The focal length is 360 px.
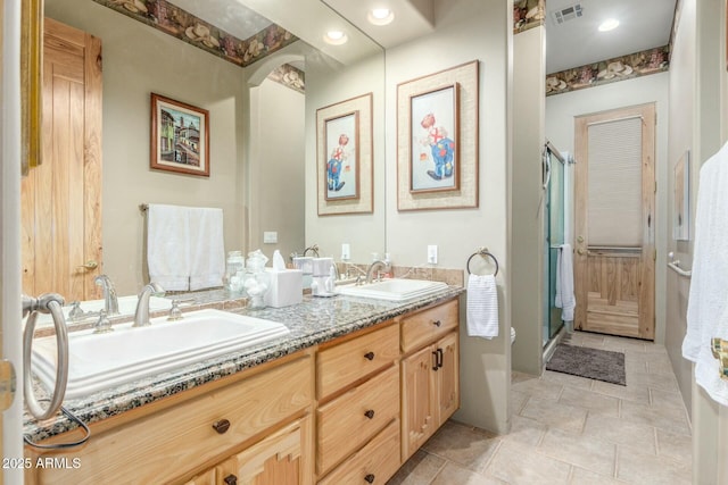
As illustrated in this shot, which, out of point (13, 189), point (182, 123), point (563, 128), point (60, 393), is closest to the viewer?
point (13, 189)

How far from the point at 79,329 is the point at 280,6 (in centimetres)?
170

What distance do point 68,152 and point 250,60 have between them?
897 millimetres

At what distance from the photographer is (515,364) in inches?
117

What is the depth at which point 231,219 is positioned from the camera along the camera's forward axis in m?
1.62

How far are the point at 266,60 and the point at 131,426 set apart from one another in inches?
66.0

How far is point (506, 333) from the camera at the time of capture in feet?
6.97

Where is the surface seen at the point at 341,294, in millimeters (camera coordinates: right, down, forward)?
(-121, 286, 1942)

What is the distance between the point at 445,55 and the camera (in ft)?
7.38

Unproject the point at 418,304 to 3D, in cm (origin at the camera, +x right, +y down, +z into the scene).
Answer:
(26, 30, 170)

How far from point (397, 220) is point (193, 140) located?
1362 millimetres

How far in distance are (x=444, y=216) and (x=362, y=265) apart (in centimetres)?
63

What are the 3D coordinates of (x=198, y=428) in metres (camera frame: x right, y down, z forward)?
(-0.40, 0.45, 0.85)

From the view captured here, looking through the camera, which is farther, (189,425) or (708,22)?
(708,22)

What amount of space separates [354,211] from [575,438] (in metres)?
1.87

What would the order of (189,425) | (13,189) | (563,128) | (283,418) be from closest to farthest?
(13,189), (189,425), (283,418), (563,128)

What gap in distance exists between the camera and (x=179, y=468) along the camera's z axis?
81 cm

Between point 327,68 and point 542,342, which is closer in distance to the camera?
point 327,68

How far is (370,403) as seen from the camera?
1412 millimetres

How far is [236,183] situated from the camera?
1.64 m

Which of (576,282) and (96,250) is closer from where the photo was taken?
(96,250)

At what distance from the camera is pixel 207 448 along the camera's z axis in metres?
0.86

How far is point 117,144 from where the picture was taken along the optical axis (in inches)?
50.3
